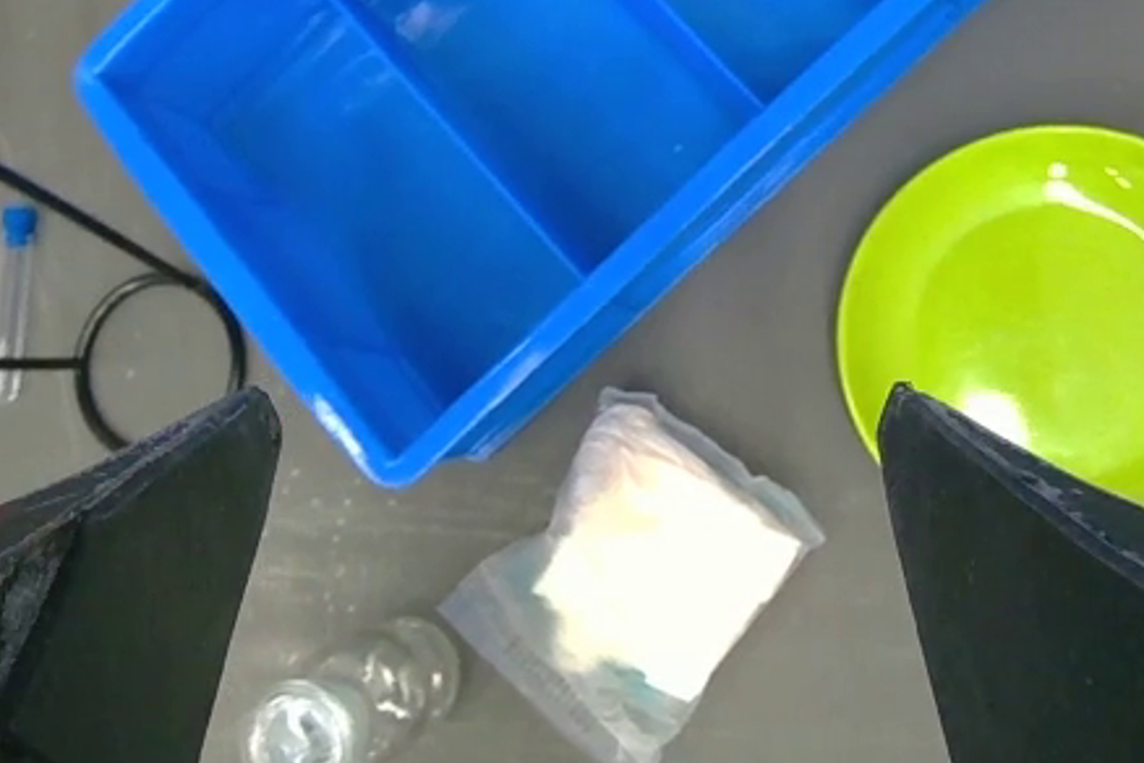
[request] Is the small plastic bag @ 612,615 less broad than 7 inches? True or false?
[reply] True.
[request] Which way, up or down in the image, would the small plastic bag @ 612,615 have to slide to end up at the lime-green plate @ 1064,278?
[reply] up
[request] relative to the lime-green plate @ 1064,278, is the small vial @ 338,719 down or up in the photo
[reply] down
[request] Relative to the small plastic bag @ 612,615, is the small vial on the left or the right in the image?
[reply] left
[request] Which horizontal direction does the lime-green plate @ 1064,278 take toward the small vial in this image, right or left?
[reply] left
